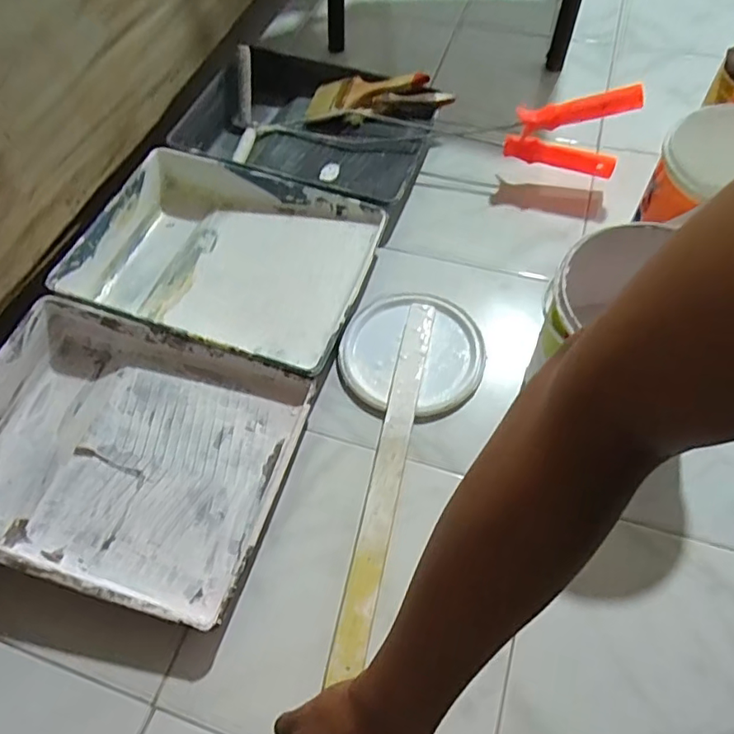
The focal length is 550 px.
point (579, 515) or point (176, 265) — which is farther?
point (176, 265)

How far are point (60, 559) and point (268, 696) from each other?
0.25 meters

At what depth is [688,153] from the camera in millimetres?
630

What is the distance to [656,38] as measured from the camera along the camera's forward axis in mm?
991

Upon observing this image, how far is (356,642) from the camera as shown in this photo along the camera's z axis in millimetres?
496

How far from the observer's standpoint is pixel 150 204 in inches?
32.63

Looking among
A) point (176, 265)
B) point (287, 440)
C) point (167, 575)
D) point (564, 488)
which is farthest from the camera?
point (176, 265)

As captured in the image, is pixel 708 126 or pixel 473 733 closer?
pixel 473 733

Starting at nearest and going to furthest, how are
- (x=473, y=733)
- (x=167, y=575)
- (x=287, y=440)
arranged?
(x=473, y=733) < (x=167, y=575) < (x=287, y=440)

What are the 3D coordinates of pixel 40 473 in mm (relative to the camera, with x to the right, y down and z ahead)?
(-376, 123, 637)

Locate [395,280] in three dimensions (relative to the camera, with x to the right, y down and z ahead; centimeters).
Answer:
(4.1, -12.5, 80.1)

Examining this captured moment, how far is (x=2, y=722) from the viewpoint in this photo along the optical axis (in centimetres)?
51.0

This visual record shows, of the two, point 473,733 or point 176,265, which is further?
point 176,265

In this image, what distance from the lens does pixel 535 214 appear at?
808 millimetres

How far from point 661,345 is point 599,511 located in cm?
11.7

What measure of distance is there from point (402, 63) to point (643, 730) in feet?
3.83

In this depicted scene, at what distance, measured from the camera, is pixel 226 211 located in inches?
32.18

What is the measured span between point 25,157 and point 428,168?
551 mm

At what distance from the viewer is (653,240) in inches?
21.53

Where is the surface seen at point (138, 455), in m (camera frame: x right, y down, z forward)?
(-0.253, 0.098, 0.611)

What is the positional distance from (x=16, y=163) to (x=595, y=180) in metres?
0.75

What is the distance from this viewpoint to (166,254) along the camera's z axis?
0.80m

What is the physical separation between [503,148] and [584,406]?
24.98 inches
